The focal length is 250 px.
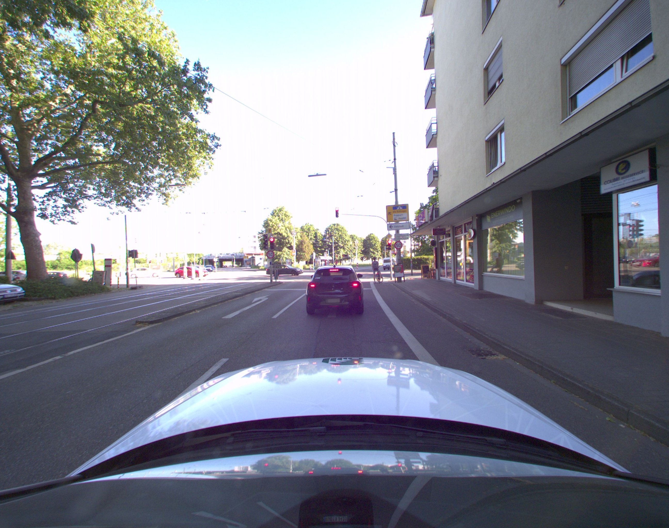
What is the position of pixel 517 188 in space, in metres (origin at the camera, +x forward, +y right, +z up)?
(6.80, 4.85, 1.98)

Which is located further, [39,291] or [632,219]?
[39,291]

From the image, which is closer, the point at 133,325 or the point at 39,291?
the point at 133,325

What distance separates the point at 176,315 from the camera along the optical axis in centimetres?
716

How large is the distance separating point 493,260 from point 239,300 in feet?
35.3

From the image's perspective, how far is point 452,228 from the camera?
538 inches

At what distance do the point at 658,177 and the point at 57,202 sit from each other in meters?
28.9

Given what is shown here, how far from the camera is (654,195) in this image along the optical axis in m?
4.05

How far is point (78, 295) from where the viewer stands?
14.4m

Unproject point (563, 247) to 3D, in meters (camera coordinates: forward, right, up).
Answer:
(6.96, 6.23, 0.41)

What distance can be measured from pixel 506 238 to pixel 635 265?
5395 mm

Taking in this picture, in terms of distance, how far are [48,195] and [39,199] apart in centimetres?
185

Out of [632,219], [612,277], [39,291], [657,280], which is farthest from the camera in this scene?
[39,291]

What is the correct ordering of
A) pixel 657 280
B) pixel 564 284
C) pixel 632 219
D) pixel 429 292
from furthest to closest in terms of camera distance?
pixel 429 292
pixel 564 284
pixel 632 219
pixel 657 280

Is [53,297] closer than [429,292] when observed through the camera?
No

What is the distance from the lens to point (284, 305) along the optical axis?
900 cm

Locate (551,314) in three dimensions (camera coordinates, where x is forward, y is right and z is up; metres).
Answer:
(5.86, 4.96, -1.21)

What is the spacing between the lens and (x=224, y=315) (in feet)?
24.1

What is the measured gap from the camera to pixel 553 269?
7000 millimetres

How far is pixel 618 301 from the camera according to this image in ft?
15.9

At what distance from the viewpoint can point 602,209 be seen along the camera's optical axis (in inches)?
279

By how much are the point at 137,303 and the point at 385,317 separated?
10.1 meters

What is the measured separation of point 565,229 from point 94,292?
23074mm
